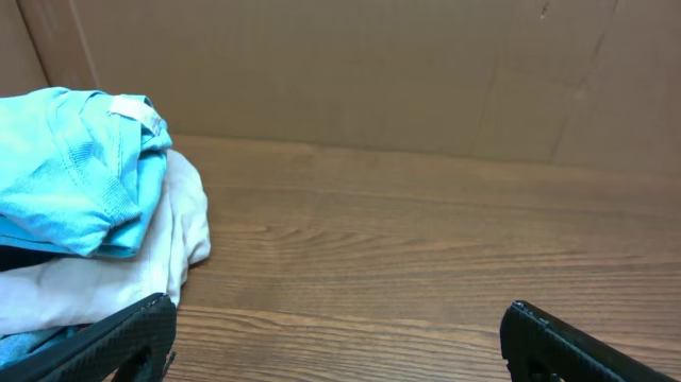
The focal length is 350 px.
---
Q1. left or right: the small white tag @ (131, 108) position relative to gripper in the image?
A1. Left

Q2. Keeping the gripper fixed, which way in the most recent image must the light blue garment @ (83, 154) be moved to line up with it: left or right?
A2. Right

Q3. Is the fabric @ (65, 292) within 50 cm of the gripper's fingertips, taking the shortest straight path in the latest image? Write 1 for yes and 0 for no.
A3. 1

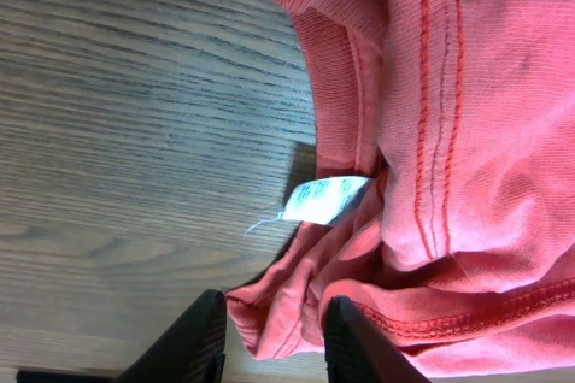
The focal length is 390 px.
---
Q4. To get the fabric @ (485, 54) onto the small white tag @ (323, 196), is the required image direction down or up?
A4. Down

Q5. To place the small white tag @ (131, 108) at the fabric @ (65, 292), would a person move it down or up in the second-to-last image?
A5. Down

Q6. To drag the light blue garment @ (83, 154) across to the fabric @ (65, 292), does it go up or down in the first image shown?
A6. Down

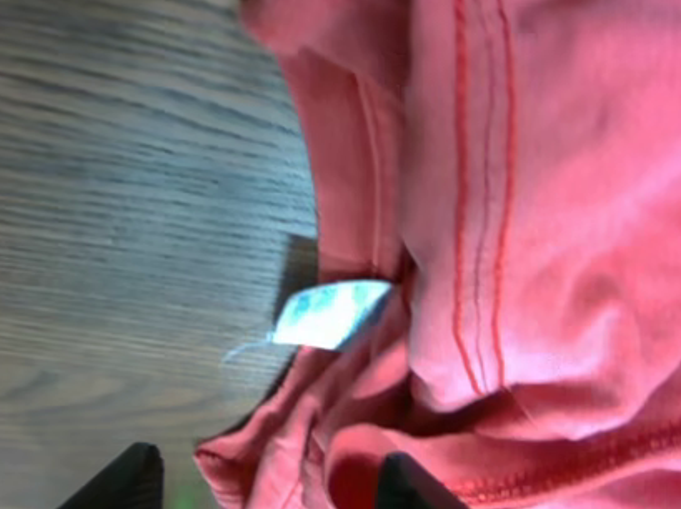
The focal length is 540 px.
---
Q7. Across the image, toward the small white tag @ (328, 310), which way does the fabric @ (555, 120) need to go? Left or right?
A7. Left

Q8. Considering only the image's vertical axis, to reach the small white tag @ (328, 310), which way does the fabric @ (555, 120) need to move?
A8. Down

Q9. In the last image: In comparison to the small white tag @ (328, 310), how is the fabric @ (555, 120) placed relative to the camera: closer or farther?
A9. Closer

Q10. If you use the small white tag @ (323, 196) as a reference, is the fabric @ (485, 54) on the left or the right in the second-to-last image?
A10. Right

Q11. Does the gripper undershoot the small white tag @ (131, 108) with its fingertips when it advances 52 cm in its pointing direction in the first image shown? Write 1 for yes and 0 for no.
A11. 0

